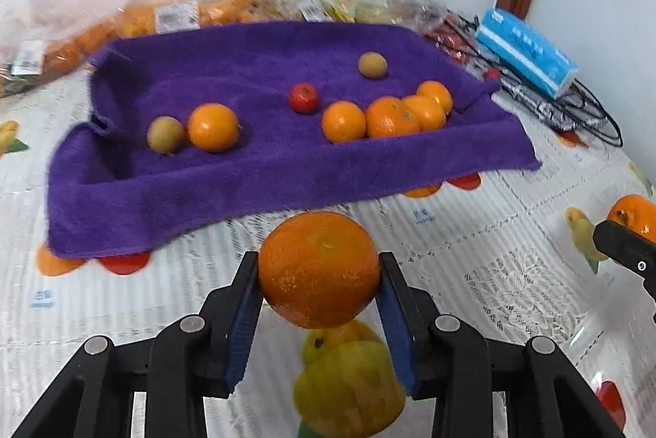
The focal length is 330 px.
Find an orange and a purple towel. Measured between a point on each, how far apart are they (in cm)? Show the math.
Orange: at (319, 271), depth ≈ 9.3 cm
Purple towel: at (118, 198), depth ≈ 14.5 cm
Difference across the image ≈ 10.2 cm
Depth difference = 14.5 - 9.3 = 5.2 cm
Distance = √(difference across the image² + depth difference²) = √(10.2² + 5.2²) = 11.4 cm
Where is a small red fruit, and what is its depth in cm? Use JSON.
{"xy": [304, 100], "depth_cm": 25.2}
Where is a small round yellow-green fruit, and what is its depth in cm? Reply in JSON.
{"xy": [166, 135], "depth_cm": 20.1}
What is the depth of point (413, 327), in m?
0.072
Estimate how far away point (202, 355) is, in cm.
6.6
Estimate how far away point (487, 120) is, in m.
0.268
